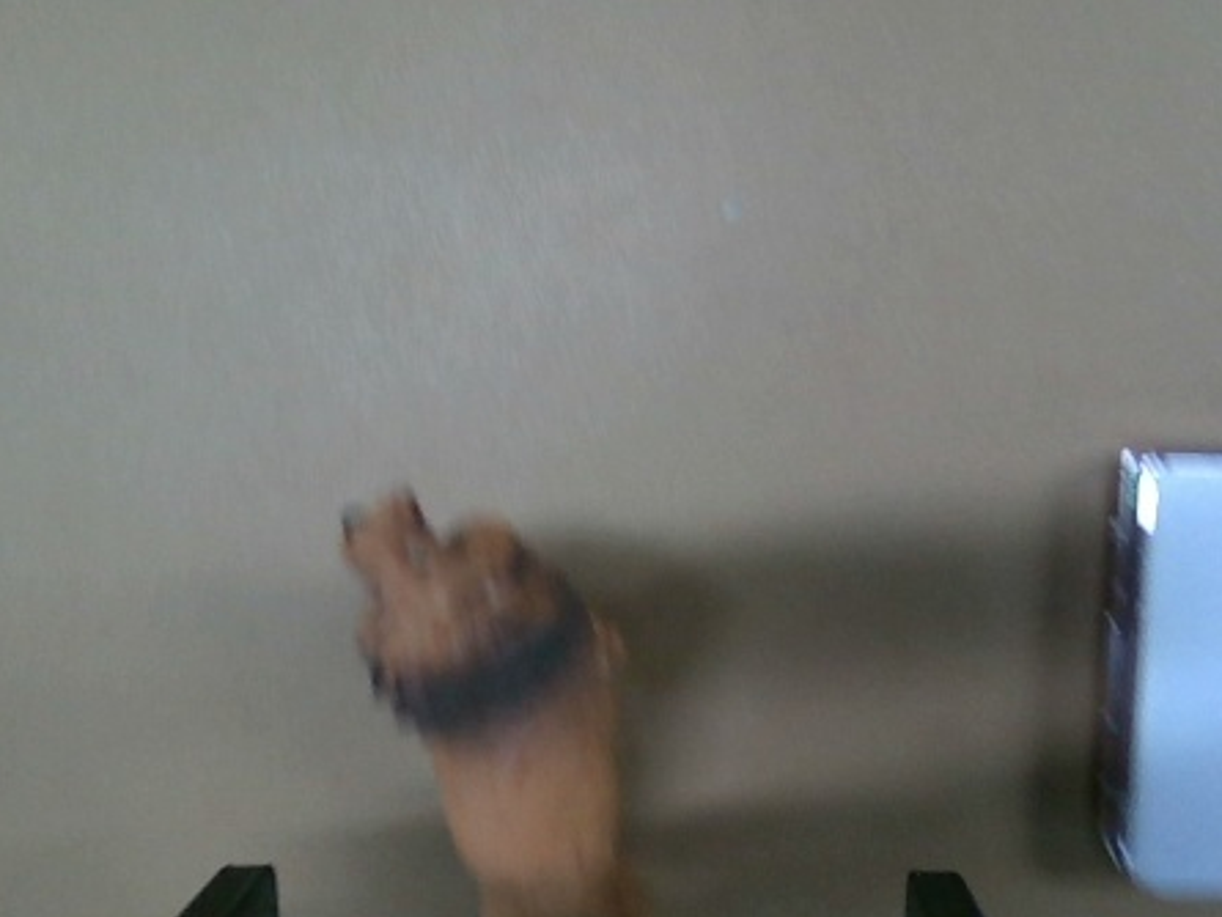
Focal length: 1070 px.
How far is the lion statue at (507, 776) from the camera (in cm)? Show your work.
Real size ≈ 3.2 cm
Edges: (442, 806), (622, 726)
Size in pixels = √((622 − 442)² + (806 − 726)²) = 197 px
Depth = focal length × real size ÷ size in pixels = 1070 × 3.2 ÷ 197 = 17.4 cm
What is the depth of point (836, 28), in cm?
20.7
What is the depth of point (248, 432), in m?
0.214
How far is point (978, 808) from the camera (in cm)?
21.8
